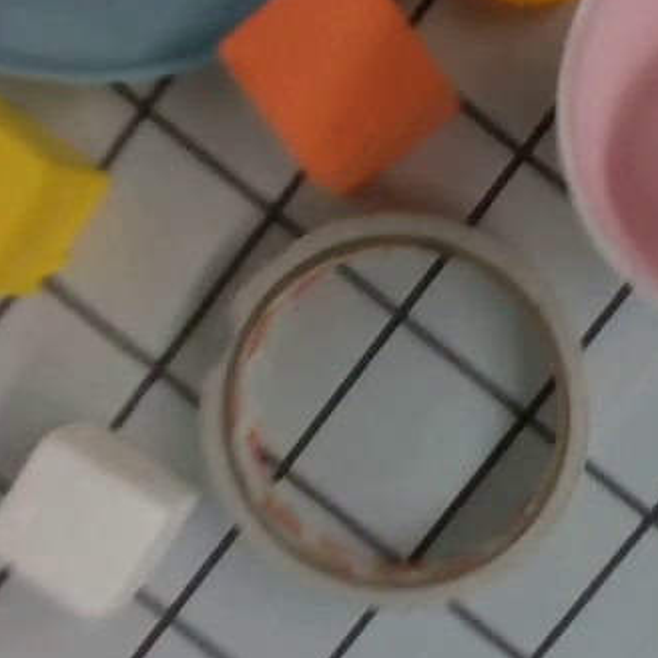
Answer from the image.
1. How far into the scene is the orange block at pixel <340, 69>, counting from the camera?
27 centimetres.
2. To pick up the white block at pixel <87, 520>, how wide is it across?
4 centimetres.
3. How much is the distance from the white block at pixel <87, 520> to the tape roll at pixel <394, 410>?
8 centimetres.
